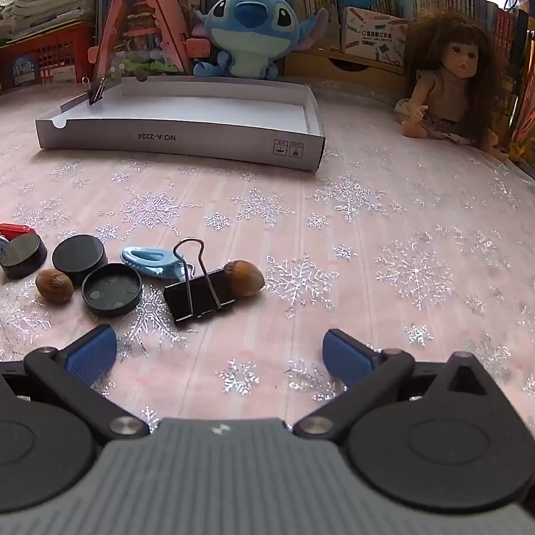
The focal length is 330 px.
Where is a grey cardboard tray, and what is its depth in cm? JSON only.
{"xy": [220, 102], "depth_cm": 43.2}
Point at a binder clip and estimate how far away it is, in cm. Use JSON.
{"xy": [193, 297], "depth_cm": 16.6}
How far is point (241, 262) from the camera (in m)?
0.177
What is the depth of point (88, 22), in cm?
48.8
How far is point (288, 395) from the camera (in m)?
0.133
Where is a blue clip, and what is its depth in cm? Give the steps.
Position in the image: (151, 262)
Edges: (120, 255), (183, 268)
Span in pixels = √((183 − 120)² + (268 − 255)²) = 64 px
True span ≈ 3.7 cm
Distance = focal length × true span ÷ span in pixels = 330 × 3.7 ÷ 64 = 19.1 cm
